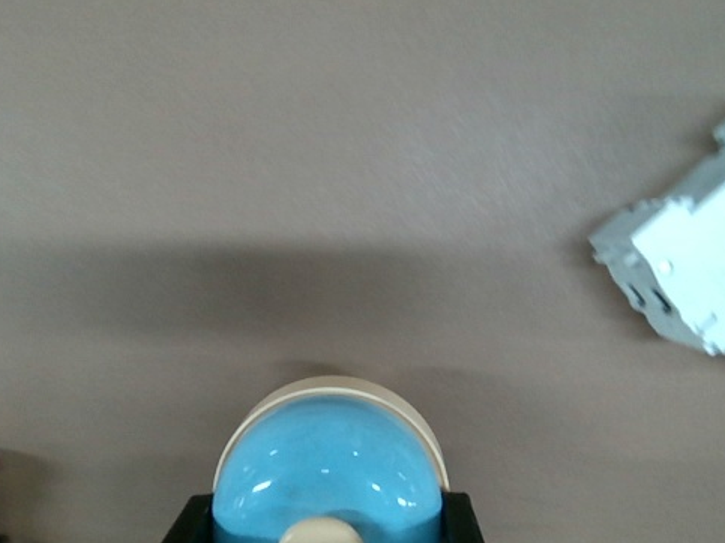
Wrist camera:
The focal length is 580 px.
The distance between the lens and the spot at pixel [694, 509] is 19.6 cm.
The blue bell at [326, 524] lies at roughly 12.2 cm from the camera.
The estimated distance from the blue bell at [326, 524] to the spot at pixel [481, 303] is 9.7 cm.
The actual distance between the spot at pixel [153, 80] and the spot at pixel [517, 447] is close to 17.3 cm.
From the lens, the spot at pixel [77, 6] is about 19.3 cm away.
